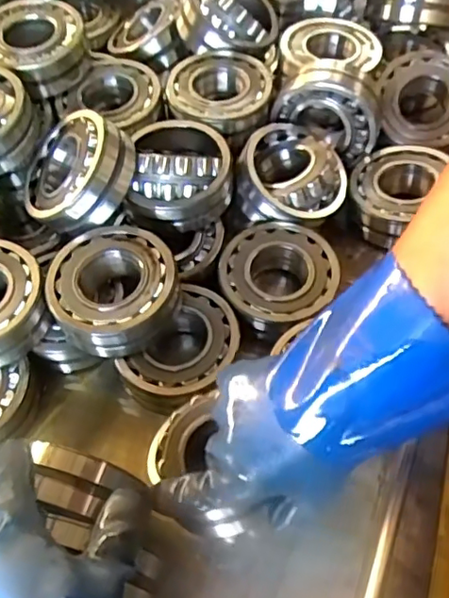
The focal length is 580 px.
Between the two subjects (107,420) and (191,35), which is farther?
(191,35)

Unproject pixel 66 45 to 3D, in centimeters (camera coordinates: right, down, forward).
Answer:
(-17.2, -27.5, 64.0)

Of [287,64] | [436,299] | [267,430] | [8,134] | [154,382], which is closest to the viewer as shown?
[436,299]

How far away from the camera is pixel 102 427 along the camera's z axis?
0.545m

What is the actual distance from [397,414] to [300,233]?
28.3cm

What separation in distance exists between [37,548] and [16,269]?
289 millimetres

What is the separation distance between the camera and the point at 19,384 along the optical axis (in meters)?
0.519

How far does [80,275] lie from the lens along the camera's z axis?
52.4 cm

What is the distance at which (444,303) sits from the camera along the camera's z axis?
325 millimetres

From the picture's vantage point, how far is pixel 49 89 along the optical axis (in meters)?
0.650

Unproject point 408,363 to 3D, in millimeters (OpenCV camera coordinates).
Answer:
(105, 37, 333)

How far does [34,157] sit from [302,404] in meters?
0.427

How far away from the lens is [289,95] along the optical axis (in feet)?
2.089

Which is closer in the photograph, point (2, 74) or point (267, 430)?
point (267, 430)

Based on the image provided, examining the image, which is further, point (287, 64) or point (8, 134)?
point (287, 64)

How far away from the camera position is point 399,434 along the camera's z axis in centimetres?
34.8

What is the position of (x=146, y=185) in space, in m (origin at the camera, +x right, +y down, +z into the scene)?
(-0.076, -0.110, 0.568)

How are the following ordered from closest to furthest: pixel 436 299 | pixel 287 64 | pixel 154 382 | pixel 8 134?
1. pixel 436 299
2. pixel 154 382
3. pixel 8 134
4. pixel 287 64

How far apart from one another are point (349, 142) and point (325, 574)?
439 millimetres

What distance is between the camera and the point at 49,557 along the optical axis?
12.41 inches

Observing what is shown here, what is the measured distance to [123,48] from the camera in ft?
2.539

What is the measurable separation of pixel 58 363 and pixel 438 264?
0.368 meters

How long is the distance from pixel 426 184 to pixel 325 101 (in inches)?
5.59
